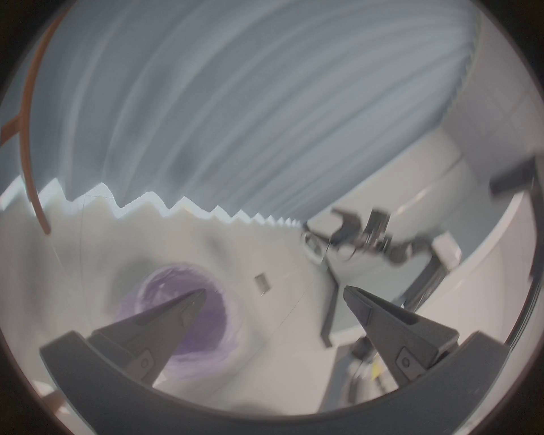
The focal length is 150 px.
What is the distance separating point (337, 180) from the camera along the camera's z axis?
4.115 feet

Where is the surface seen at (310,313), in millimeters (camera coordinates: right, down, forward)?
(318, 787, 1046)

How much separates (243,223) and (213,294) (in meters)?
0.730

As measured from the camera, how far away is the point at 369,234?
1.099ft

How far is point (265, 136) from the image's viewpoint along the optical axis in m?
0.528

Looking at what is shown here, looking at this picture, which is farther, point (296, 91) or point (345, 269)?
point (345, 269)

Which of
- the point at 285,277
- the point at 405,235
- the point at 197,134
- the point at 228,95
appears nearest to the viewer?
the point at 228,95

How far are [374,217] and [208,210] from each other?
776mm

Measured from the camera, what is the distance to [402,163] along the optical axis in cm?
149.8

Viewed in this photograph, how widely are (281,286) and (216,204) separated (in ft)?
2.311

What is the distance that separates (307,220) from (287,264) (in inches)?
41.29

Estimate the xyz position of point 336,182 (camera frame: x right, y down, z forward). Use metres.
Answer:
(0.612, -0.331, 1.301)

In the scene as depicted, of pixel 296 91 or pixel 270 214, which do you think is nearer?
pixel 296 91

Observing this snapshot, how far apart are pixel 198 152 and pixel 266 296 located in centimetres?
81.6

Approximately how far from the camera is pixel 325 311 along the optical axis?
125.3cm

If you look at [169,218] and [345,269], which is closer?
[169,218]

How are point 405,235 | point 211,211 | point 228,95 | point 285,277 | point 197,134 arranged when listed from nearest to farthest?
point 228,95
point 197,134
point 211,211
point 285,277
point 405,235

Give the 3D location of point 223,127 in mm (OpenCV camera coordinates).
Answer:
(-154, -290, 410)

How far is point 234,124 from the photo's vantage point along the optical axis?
0.418 metres

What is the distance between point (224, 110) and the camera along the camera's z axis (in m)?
0.364

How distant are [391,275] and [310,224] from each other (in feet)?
4.106

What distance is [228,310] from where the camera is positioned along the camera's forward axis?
1.087 feet

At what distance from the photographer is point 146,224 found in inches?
19.00
